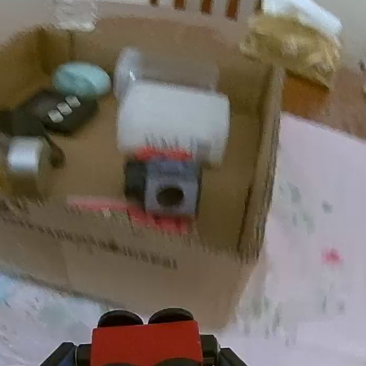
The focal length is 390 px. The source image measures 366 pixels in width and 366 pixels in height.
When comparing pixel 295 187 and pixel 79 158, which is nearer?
pixel 79 158

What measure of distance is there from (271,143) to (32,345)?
0.643 feet

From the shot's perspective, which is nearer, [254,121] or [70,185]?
[70,185]

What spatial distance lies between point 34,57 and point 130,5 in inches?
12.94

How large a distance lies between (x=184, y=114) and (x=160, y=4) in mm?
1064

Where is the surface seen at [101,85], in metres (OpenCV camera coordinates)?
(-0.076, -0.097, 0.370)

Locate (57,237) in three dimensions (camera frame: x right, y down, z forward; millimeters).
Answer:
(-64, 26, 193)

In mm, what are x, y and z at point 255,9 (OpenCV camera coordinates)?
(235, -563, 1162)

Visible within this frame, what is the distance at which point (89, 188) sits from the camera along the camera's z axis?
28.5 centimetres

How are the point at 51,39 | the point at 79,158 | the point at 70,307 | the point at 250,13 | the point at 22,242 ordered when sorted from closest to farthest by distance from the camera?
the point at 22,242 < the point at 70,307 < the point at 79,158 < the point at 51,39 < the point at 250,13

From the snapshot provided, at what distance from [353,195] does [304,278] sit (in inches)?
4.82

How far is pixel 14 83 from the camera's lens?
361 mm

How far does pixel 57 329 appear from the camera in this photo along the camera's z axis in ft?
0.71

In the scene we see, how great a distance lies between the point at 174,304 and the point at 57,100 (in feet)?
0.76

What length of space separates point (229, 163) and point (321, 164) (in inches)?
4.30

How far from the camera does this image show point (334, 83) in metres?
0.53

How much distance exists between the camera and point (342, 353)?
0.751ft

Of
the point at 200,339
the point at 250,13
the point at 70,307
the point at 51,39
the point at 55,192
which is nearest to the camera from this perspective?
the point at 200,339

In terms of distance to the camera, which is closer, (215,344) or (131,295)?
(215,344)

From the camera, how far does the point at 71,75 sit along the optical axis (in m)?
0.37

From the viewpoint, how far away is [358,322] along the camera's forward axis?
24.9 cm

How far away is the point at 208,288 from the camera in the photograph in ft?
0.63

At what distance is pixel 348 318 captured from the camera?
250 mm
